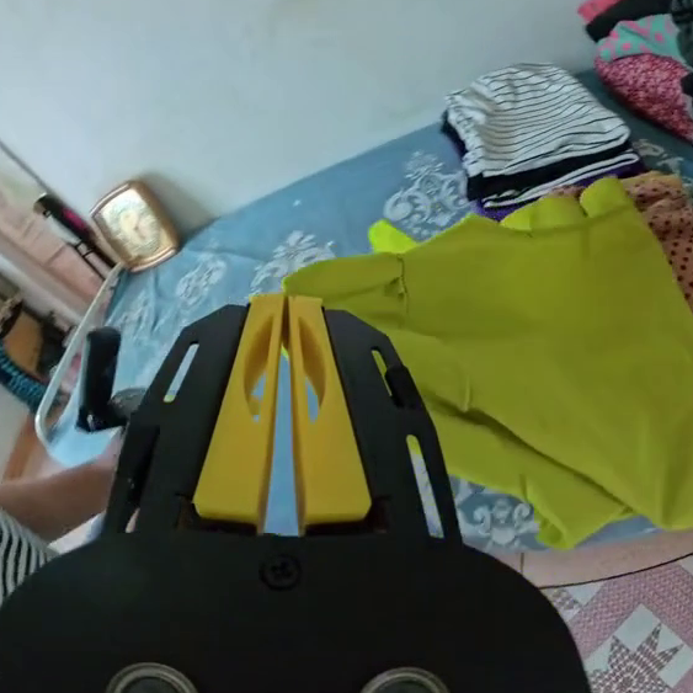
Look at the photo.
How far away from the viewer does point (220, 120) sit?
a. 11 inches
b. 6 inches
c. 35 inches
d. 20 inches
=> c.
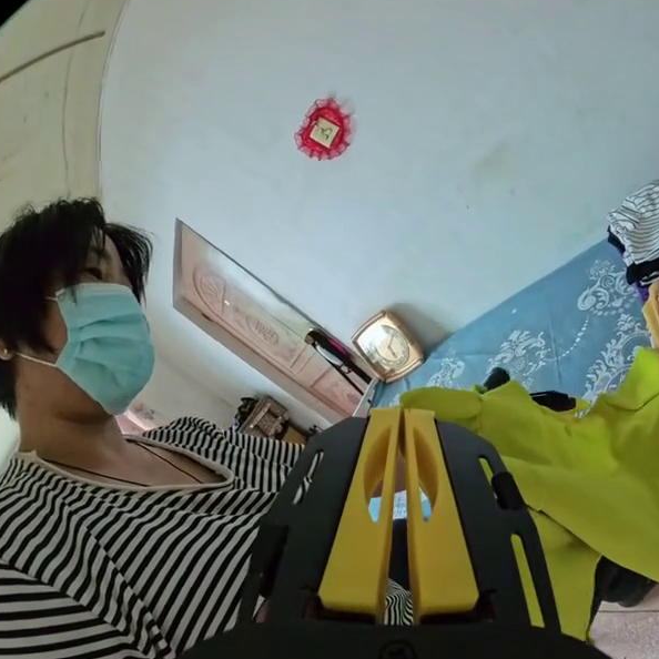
How far away from the viewer does point (263, 404) sit?
a. 57 inches
b. 119 inches
c. 28 inches
=> b.
